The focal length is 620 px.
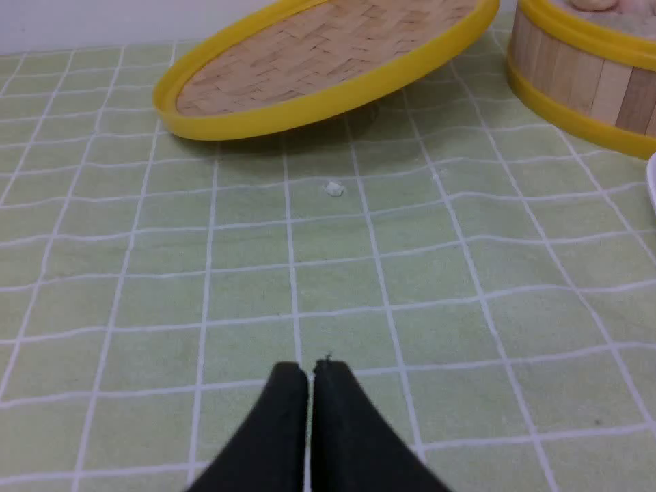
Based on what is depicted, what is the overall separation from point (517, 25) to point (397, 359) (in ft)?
0.975

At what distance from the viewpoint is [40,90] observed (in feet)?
1.707

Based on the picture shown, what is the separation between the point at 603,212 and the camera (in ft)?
1.215

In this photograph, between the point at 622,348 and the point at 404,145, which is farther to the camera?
the point at 404,145

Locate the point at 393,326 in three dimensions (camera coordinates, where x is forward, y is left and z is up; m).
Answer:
(0.310, -0.033, -0.040)

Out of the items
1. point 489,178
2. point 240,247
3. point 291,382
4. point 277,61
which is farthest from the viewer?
point 277,61

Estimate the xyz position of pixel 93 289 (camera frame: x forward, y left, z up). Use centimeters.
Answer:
(33.8, 13.0, -2.4)

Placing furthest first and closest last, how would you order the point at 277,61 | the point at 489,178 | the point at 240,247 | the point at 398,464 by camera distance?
the point at 277,61, the point at 489,178, the point at 240,247, the point at 398,464

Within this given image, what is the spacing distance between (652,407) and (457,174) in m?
0.184

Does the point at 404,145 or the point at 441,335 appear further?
the point at 404,145

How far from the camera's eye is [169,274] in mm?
344

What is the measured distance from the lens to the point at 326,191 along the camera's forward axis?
0.397 metres

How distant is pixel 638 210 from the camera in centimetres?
37.0

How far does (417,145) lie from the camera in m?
0.433

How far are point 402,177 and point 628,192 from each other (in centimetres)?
13.5

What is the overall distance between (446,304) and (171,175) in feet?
0.686

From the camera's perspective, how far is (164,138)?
0.455m

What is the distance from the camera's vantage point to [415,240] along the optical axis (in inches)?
14.06

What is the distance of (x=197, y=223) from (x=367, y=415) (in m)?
0.301

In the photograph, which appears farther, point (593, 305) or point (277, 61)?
point (277, 61)

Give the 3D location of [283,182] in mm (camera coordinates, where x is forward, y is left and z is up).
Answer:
(407, 30, 42)

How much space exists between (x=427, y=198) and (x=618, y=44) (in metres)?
0.145

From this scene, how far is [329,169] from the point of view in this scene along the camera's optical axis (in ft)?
1.364
